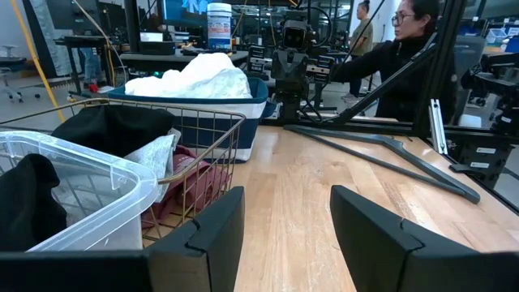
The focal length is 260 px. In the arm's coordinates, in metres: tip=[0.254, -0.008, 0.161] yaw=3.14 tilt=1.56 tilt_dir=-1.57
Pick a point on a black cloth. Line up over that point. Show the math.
Black cloth: at (112, 129)
Where the gripper would land: below the image
Error right in the image ≈ -0.206 m
Error up in the image ≈ 0.235 m
Image right, in the arm's axes = (cos(yaw), sin(yaw)) = (cos(3.14), sin(3.14)) = (-1.000, 0.002)
Image up, in the arm's axes = (-sin(yaw), cos(yaw)) = (-0.002, -1.000)
Move = error right × image right + error up × image up = -0.206 × (-1.000, 0.002) + 0.235 × (-0.002, -1.000) = (0.206, -0.235) m
Target = tip + move = (0.254, -0.008) + (0.206, -0.235) = (0.460, -0.243) m
Distance to move = √(0.206² + (-0.235)²) = 0.313 m
Lined up before the move (within 0.02 m)? 0.313 ≥ 0.02, so no
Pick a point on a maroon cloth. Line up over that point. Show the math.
Maroon cloth: at (203, 193)
Where the gripper would land: below the image
Error right in the image ≈ -0.083 m
Error up in the image ≈ 0.211 m
Image right, in the arm's axes = (cos(yaw), sin(yaw)) = (cos(3.14), sin(3.14)) = (-1.000, 0.002)
Image up, in the arm's axes = (-sin(yaw), cos(yaw)) = (-0.002, -1.000)
Move = error right × image right + error up × image up = -0.083 × (-1.000, 0.002) + 0.211 × (-0.002, -1.000) = (0.083, -0.211) m
Target = tip + move = (0.254, -0.008) + (0.083, -0.211) = (0.337, -0.219) m
Distance to move = √(0.083² + (-0.211)²) = 0.227 m
Lined up before the move (within 0.02 m)? 0.227 ≥ 0.02, so no
